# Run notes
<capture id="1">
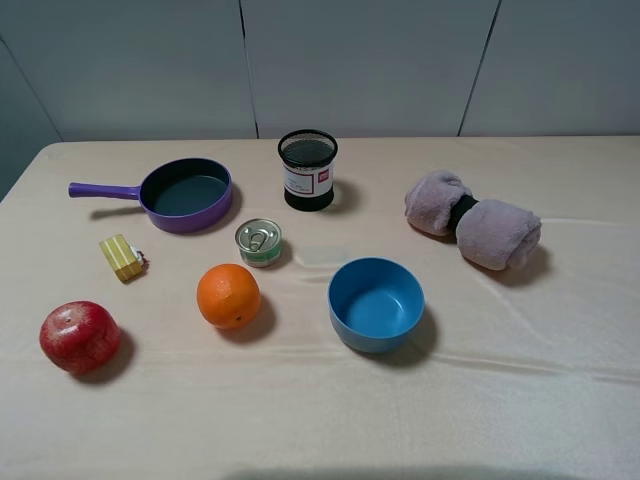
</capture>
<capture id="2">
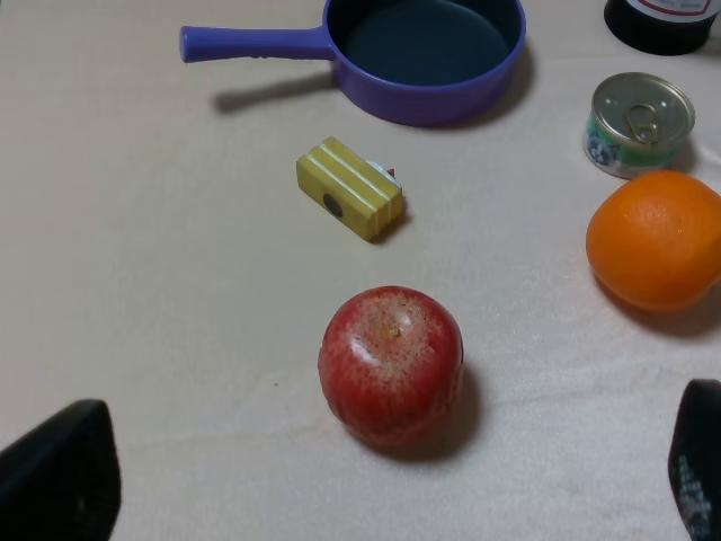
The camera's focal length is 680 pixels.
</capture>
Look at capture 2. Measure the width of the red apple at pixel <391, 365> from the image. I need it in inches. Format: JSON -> {"value_in": 2.8}
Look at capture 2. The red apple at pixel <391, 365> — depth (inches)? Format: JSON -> {"value_in": 12.3}
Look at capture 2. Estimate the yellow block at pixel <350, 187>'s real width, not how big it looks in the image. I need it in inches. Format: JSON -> {"value_in": 1.5}
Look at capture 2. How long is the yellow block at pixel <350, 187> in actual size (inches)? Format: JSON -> {"value_in": 2.7}
